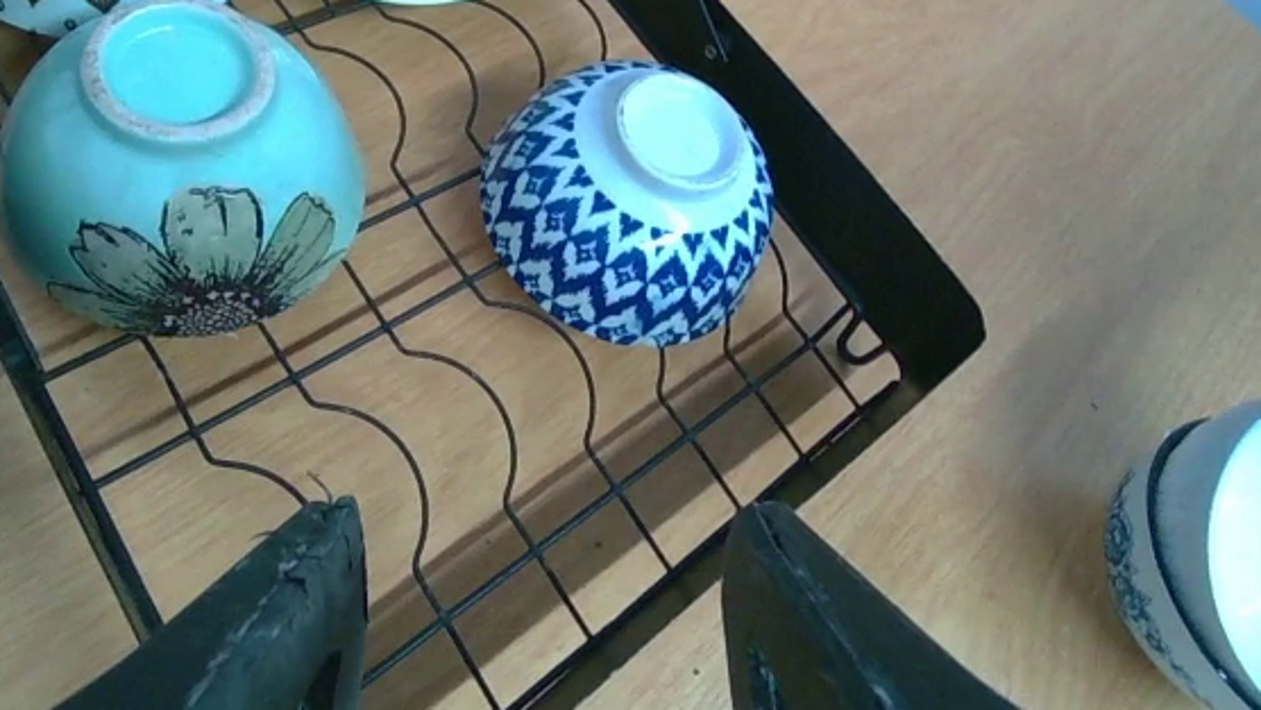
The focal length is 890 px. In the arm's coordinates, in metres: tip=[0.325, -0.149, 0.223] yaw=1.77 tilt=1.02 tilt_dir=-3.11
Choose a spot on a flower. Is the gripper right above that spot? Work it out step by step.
Flower: pixel (212, 243)
Going straight down, the gripper lands at: (355, 689)
Offset right in the image ~ -0.062 m
Offset up in the image ~ 0.112 m
Image right, in the arm's axes = (cos(yaw), sin(yaw)) = (cos(1.77), sin(1.77)) = (-0.198, 0.980)
Image up, in the arm's axes = (-sin(yaw), cos(yaw)) = (-0.980, -0.198)
Move = offset right * image right + offset up * image up = -0.062 * (-0.198, 0.980) + 0.112 * (-0.980, -0.198) = (-0.097, -0.083) m
Goal = tip + move = (0.325, -0.149) + (-0.097, -0.083) = (0.228, -0.232) m
Length of the move = sqrt((-0.097)**2 + (-0.083)**2) = 0.128 m
Lined up (within 0.02 m)? 0.128 >= 0.02, so no
